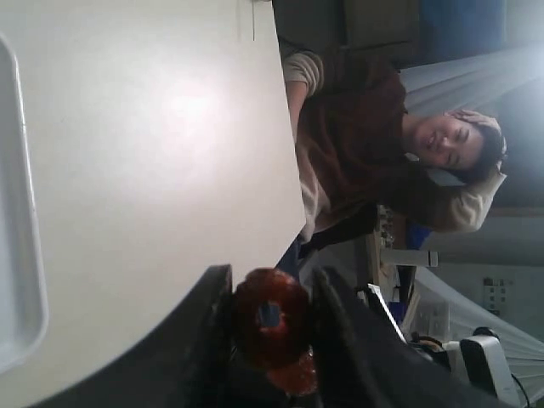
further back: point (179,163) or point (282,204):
point (282,204)
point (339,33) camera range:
319.4 cm
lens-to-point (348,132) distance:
135.0 cm
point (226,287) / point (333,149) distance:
126.7 cm
